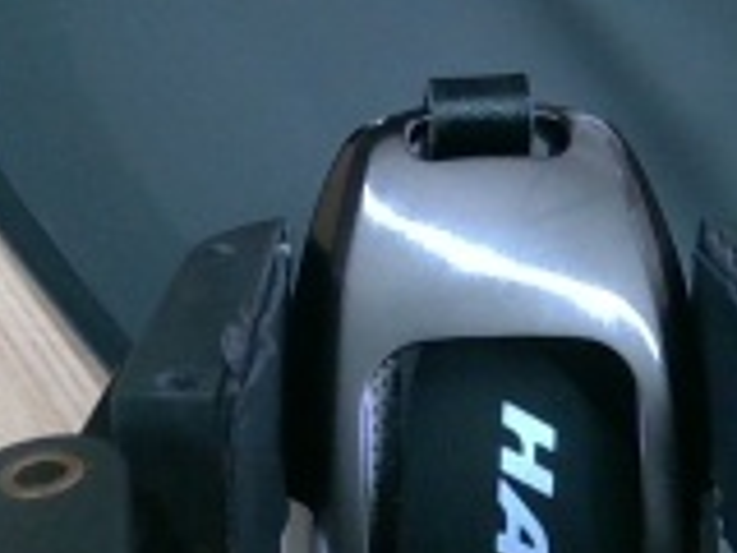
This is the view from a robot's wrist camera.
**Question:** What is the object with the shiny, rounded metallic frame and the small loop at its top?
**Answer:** A key fob

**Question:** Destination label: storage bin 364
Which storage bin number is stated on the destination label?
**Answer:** The destination label states storage bin 364.

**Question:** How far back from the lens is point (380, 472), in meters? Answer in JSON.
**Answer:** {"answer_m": 0.087}

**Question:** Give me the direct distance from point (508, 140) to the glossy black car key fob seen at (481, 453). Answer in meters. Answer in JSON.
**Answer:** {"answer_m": 0.030}

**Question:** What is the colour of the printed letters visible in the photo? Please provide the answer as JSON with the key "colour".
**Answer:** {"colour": "white"}

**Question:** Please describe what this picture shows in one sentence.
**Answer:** The picture shows a shiny key fob with a metallic frame and a small dark loop at its top, positioned between two dark gripper fingers.

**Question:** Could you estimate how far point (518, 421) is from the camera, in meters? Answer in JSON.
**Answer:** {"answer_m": 0.087}

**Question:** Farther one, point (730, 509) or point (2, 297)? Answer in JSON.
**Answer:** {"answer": "point (2, 297)"}

